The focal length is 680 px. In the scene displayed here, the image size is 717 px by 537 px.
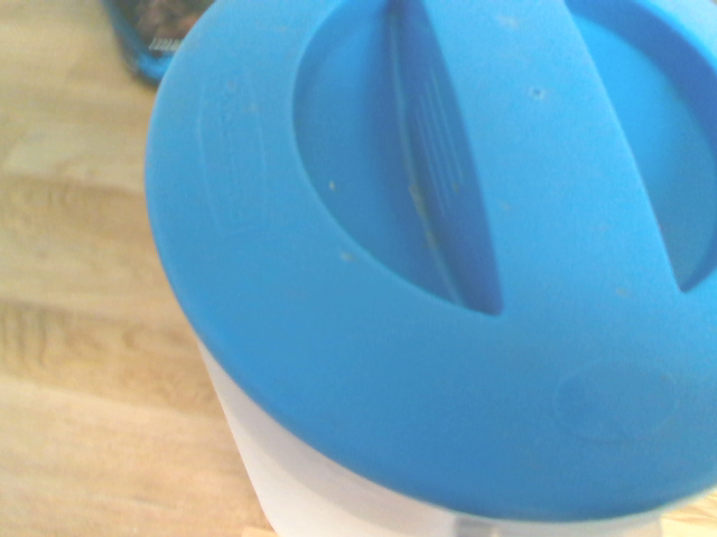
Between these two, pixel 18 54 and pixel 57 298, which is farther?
pixel 18 54

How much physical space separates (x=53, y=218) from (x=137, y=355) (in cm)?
13.3

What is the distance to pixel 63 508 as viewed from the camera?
0.355 metres

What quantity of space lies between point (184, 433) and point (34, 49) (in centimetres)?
38.1

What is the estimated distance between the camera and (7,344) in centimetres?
41.5

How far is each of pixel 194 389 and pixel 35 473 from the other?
0.300ft

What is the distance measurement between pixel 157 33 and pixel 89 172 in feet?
0.393

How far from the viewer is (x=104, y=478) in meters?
0.364

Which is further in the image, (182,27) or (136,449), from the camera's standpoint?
(182,27)

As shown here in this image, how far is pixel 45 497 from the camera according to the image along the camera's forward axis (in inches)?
14.10

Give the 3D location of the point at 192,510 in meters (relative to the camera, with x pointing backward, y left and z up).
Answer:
(-0.354, 0.087, -0.129)

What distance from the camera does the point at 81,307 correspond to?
1.414 ft

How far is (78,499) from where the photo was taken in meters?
0.357

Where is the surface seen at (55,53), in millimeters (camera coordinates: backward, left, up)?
(-579, 257, 177)

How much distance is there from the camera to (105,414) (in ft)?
1.271

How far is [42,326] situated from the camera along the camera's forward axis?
0.423 meters

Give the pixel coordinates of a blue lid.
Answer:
[448, 245]
